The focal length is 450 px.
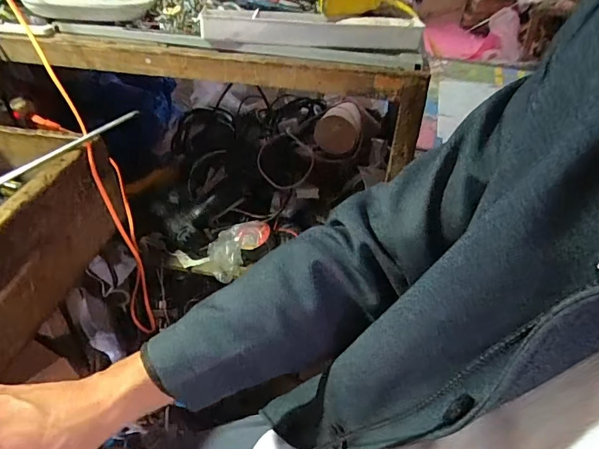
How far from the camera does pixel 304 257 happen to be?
0.373 metres

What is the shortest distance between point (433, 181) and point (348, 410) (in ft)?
0.601

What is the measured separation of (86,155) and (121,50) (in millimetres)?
152

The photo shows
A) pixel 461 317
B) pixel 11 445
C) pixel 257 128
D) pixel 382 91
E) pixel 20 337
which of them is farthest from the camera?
pixel 257 128

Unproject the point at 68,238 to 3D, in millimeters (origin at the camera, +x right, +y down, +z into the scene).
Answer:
(-254, 15, 493)

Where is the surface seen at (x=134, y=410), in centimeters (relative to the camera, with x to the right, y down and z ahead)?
(-12.5, 14.1, 33.6)

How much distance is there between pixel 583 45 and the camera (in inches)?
9.21

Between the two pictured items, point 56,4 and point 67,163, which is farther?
point 56,4

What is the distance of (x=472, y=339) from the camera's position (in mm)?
251

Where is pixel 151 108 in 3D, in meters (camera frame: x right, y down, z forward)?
(-0.284, -0.222, 0.867)

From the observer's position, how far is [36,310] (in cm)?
45.2

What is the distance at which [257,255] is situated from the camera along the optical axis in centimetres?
81.4

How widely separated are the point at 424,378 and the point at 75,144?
1.425 feet

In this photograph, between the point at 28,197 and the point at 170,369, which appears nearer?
the point at 170,369

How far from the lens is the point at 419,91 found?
52.8 cm

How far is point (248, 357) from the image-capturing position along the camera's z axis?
0.349 metres

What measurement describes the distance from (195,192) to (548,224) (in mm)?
785

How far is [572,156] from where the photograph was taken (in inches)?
8.25

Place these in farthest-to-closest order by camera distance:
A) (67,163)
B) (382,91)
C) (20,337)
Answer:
(382,91) > (67,163) > (20,337)

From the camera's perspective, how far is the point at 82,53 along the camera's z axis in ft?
1.874

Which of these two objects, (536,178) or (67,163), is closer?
(536,178)

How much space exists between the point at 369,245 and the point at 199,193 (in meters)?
0.637

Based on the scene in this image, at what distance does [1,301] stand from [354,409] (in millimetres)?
332
